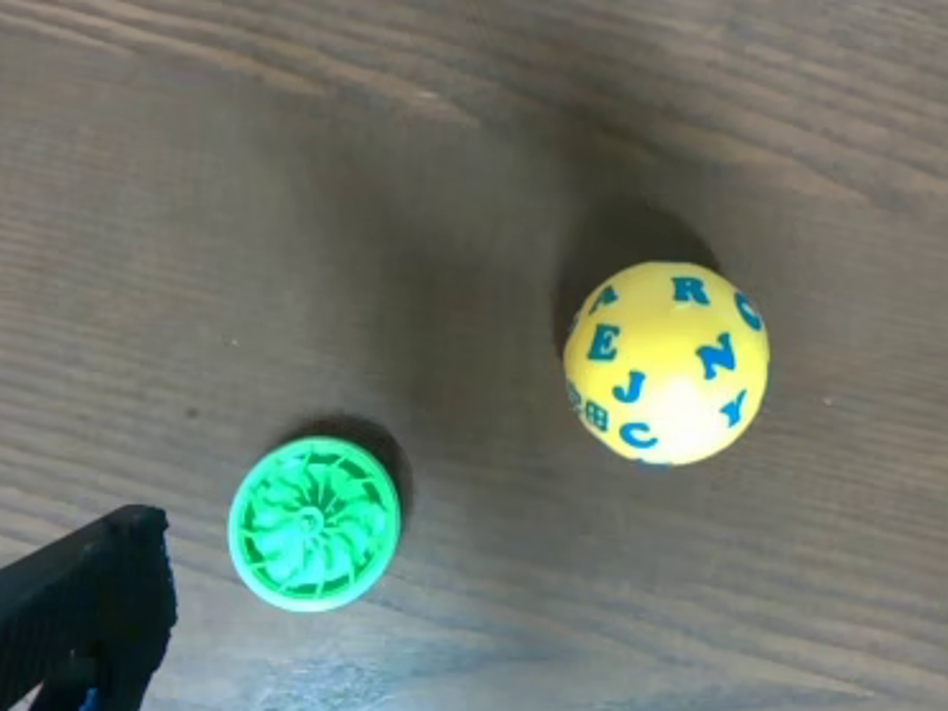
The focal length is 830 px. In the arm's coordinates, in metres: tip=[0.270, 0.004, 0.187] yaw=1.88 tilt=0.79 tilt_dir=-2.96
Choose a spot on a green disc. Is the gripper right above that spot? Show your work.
Green disc: pixel (312, 526)
Going straight down, the gripper lands at: (476, 547)
Gap right in the picture ≈ -0.052 m
Gap up in the picture ≈ 0.005 m
Picture right, in the arm's axes = (cos(yaw), sin(yaw)) = (cos(1.88), sin(1.88)) = (-0.304, 0.953)
Picture up, in the arm's axes = (-sin(yaw), cos(yaw)) = (-0.953, -0.304)
Move = gap right × picture right + gap up × picture up = -0.052 × (-0.304, 0.953) + 0.005 × (-0.953, -0.304) = (0.011, -0.051) m
Target = tip + move = (0.270, 0.004) + (0.011, -0.051) = (0.281, -0.047) m
Distance to move = √(0.011² + (-0.051)²) = 0.052 m
Lined up (within 0.02 m)? 0.052 ≥ 0.02, so no
